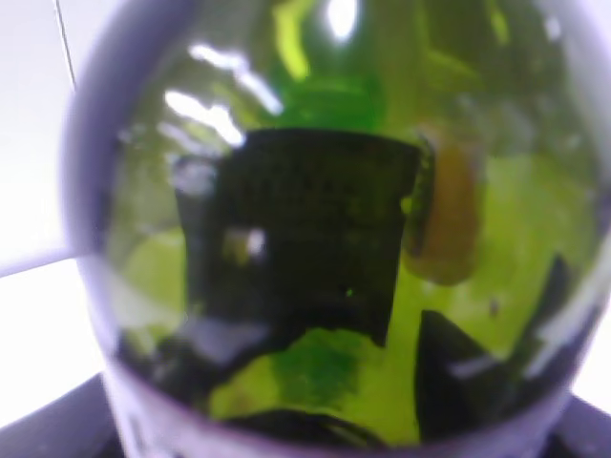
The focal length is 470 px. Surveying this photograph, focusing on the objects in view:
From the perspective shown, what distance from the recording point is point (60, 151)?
0.35 meters

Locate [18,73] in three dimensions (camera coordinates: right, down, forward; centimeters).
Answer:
(-19.4, -9.5, 31.7)

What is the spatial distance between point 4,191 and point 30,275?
0.211 ft

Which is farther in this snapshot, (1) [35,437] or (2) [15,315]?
(2) [15,315]

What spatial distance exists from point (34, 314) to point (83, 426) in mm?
290

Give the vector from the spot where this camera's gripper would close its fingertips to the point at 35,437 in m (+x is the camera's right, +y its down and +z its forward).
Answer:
(-0.040, -0.002, -0.055)

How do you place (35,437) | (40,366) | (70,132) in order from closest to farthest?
(35,437) → (40,366) → (70,132)

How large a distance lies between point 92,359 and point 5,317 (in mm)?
81

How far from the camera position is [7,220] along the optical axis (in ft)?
1.16

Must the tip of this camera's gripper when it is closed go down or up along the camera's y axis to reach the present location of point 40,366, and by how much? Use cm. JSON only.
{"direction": "down", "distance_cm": 5.6}

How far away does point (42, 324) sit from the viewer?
1.005ft

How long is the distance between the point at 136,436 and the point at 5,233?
34.6 centimetres

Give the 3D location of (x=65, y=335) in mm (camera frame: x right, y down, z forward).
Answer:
(-153, 76, 298)

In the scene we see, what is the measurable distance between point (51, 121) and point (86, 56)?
5.3 centimetres

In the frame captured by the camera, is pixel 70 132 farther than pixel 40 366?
Yes

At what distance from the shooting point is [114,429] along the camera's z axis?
6.8cm

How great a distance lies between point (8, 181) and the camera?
1.122ft

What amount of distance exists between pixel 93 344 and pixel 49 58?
0.20 m

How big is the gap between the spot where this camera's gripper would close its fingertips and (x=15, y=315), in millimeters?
278

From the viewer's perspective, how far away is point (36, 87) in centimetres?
32.6

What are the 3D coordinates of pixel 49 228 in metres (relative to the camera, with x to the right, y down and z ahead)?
(-0.204, 0.010, 0.372)

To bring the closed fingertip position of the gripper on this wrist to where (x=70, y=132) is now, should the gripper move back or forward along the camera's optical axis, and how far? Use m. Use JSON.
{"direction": "forward", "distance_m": 0.234}

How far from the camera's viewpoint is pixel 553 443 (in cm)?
6.5

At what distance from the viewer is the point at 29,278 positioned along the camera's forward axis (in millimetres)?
349

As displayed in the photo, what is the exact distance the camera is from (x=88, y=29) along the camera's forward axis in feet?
1.10

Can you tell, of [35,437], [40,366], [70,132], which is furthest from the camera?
[70,132]
